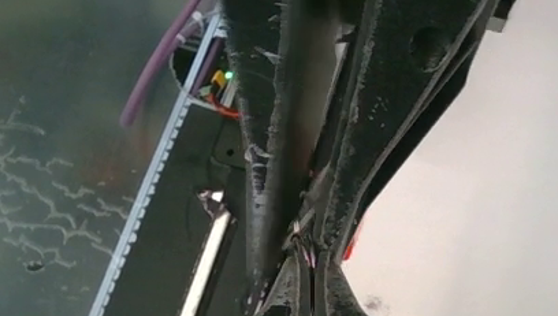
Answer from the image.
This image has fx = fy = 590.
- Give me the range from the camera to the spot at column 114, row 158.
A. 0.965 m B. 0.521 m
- B
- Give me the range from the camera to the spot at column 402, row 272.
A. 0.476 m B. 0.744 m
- A
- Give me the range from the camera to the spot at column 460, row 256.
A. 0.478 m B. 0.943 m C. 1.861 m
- A
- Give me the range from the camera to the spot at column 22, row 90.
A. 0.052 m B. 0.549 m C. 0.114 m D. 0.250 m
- B
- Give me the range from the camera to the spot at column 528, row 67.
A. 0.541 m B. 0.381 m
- A
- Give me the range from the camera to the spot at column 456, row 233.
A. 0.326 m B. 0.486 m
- B
